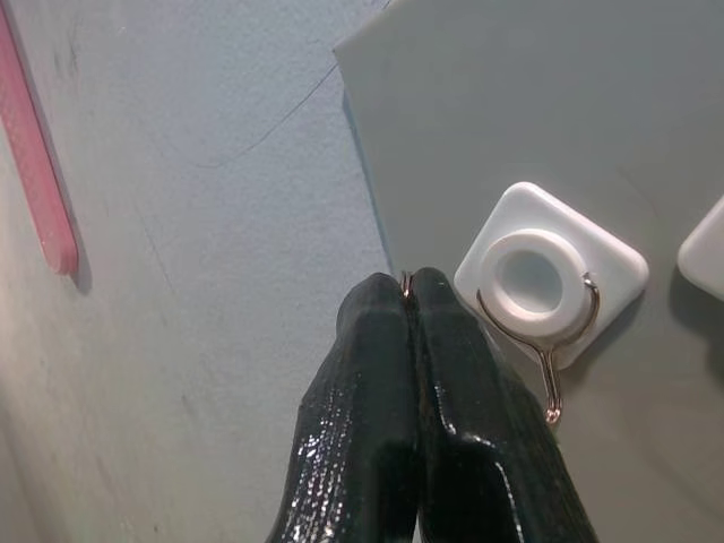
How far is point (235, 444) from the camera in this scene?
27.2cm

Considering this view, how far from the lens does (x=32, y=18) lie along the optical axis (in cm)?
35.6

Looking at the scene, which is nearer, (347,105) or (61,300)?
(347,105)

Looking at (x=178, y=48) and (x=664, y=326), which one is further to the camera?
(x=178, y=48)

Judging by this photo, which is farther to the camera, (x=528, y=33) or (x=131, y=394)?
(x=131, y=394)

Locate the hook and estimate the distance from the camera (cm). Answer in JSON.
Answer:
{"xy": [541, 327], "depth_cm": 11.7}

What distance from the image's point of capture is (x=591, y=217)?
0.112 m

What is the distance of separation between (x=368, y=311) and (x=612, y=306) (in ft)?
0.216

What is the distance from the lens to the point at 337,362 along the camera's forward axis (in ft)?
0.226

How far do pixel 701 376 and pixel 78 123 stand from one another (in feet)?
1.301

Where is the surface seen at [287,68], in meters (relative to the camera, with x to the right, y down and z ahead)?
(-0.028, -0.075, 0.174)

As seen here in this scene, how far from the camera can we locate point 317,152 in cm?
17.3

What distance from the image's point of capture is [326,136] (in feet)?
0.550

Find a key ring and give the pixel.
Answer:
(405, 283)

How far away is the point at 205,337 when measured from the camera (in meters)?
0.269

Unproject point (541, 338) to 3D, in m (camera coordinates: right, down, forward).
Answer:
(0.046, 0.019, 0.119)

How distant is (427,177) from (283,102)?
0.241ft

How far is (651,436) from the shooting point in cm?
11.2

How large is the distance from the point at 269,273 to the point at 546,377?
0.418 feet
